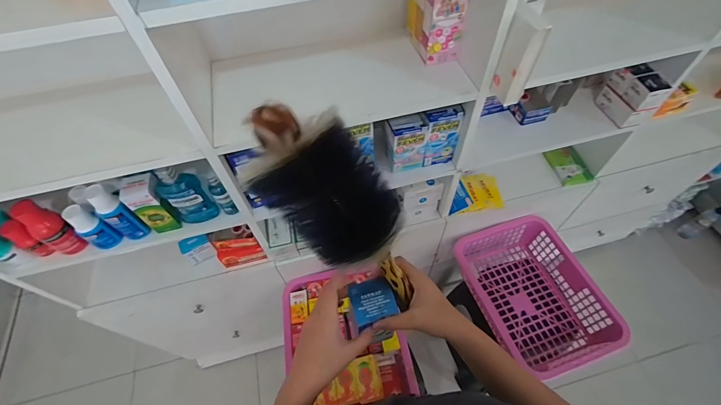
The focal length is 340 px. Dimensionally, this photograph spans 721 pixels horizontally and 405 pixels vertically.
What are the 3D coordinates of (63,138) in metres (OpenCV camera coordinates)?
(-0.527, -0.114, 0.600)

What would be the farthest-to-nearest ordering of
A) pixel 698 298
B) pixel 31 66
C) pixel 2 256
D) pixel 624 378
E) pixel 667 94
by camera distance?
pixel 698 298 > pixel 624 378 > pixel 667 94 > pixel 2 256 > pixel 31 66

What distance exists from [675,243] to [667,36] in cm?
128.1

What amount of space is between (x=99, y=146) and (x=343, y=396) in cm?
73.3

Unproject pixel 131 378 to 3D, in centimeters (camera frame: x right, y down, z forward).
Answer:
(-93.1, 71.5, 137.9)

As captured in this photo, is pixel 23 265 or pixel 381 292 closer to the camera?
pixel 381 292

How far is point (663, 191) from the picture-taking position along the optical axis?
4.445 ft

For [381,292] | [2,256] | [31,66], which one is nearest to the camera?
[381,292]

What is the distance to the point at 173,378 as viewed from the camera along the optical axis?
1.468m

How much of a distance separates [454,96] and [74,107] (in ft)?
2.354

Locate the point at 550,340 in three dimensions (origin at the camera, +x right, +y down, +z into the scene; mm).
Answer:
(546, 399, 976)

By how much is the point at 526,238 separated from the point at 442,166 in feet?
1.639

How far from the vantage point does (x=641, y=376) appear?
1.307 metres

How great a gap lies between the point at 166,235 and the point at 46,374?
1.457 meters

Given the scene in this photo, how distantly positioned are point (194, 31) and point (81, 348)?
5.995 feet

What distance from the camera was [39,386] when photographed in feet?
4.962

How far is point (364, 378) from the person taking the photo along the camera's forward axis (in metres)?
0.815

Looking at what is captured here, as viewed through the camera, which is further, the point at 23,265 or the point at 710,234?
the point at 710,234

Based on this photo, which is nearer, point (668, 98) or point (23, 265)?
point (23, 265)

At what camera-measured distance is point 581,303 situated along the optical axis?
985 millimetres

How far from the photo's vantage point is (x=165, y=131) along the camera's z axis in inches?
24.56

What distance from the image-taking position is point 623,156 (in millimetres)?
1380

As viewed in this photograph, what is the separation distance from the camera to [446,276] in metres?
1.374
